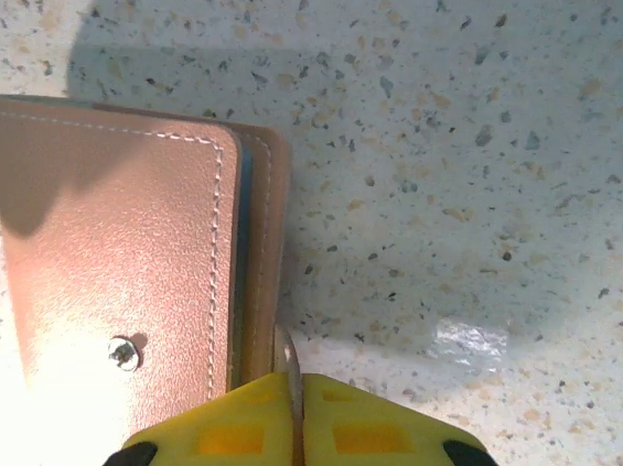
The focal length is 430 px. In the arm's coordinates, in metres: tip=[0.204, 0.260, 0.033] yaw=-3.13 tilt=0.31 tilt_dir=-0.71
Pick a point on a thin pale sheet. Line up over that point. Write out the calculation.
Thin pale sheet: at (288, 353)
Going straight down, the gripper lands at: (318, 342)
Offset right in the picture ≈ -0.001 m
Offset up in the picture ≈ 0.012 m (as if seen from straight overhead; perspective puts the point's pixel below the landing spot)
Picture right, in the arm's axes = (cos(yaw), sin(yaw)) = (cos(-3.13), sin(-3.13)) = (-1.000, -0.012)
Picture up, in the arm's axes = (-sin(yaw), cos(yaw)) = (0.012, -1.000)
Move = offset right * picture right + offset up * picture up = -0.001 * (-1.000, -0.012) + 0.012 * (0.012, -1.000) = (0.001, -0.012) m
Target = tip + move = (0.204, 0.260) + (0.001, -0.012) = (0.205, 0.248) m
Length of the move = sqrt(0.001^2 + (-0.012)^2) = 0.012 m
Already lined up (within 0.02 m)? 0.012 < 0.02, so yes
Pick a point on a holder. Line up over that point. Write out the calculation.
Holder: at (114, 242)
Going straight down, the gripper lands at: (318, 342)
Offset right in the picture ≈ -0.037 m
Offset up in the picture ≈ 0.034 m
Picture right, in the arm's axes = (cos(yaw), sin(yaw)) = (cos(-3.13), sin(-3.13)) = (-1.000, -0.012)
Picture up, in the arm's axes = (-sin(yaw), cos(yaw)) = (0.012, -1.000)
Move = offset right * picture right + offset up * picture up = -0.037 * (-1.000, -0.012) + 0.034 * (0.012, -1.000) = (0.037, -0.034) m
Target = tip + move = (0.204, 0.260) + (0.037, -0.034) = (0.241, 0.226) m
Length of the move = sqrt(0.037^2 + (-0.034)^2) = 0.050 m
Already lined up (within 0.02 m)? 0.050 >= 0.02, so no
